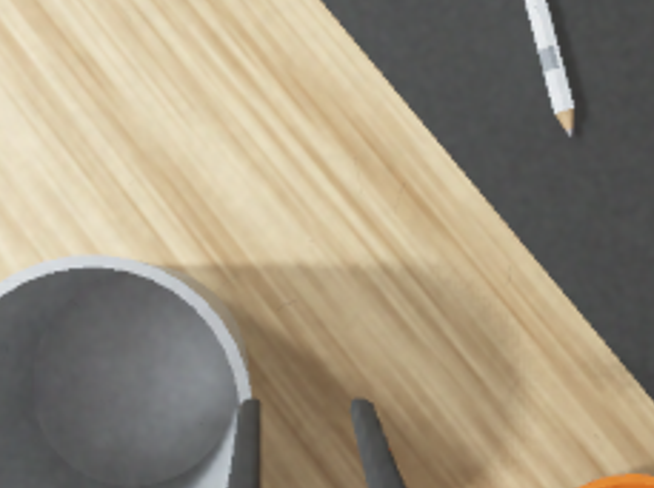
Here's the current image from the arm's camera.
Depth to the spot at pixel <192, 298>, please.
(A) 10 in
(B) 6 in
(B) 6 in
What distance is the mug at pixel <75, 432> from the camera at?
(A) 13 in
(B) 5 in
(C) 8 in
(C) 8 in
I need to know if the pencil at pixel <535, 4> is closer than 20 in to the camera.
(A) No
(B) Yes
(B) Yes
